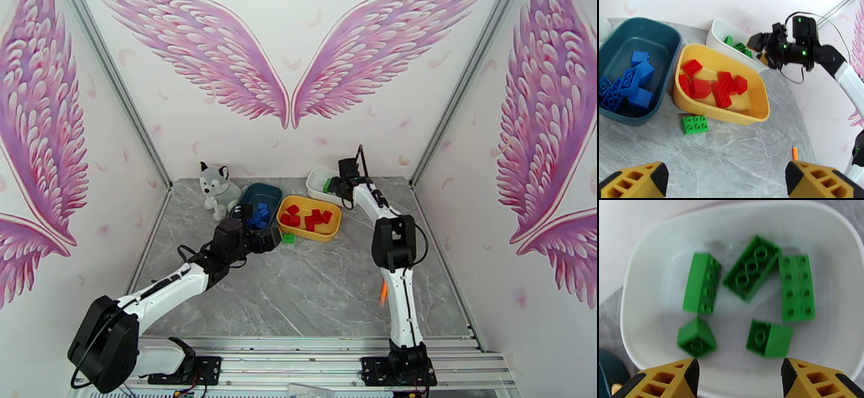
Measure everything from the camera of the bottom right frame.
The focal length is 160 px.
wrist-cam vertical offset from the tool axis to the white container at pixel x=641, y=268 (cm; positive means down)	-3.1
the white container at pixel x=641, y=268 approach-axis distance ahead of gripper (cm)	10.5
